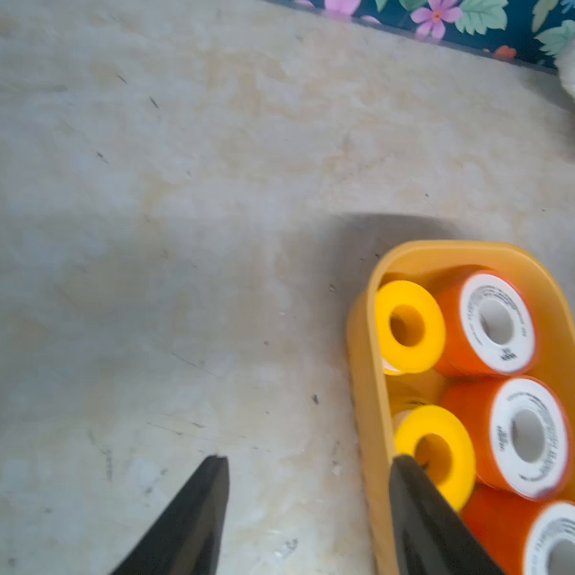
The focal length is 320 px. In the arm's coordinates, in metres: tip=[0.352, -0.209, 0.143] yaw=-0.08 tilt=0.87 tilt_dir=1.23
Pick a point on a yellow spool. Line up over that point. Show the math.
Yellow spool: at (407, 312)
Where the gripper would land: (258, 442)
Error right in the picture ≈ 0.092 m
Error up in the picture ≈ 0.078 m
Picture right, in the arm's axes = (cos(yaw), sin(yaw)) = (cos(-0.08), sin(-0.08)) = (0.997, -0.080)
Picture up, in the arm's axes = (-sin(yaw), cos(yaw)) = (0.080, 0.997)
Move = error right · picture right + error up · picture up = 0.092 · (0.997, -0.080) + 0.078 · (0.080, 0.997) = (0.098, 0.070) m
Goal = tip + move = (0.352, -0.209) + (0.098, 0.070) = (0.450, -0.139) m
Distance to move = √(0.098² + 0.070²) = 0.120 m
Lined up before the move (within 0.02 m)? 0.120 ≥ 0.02, so no
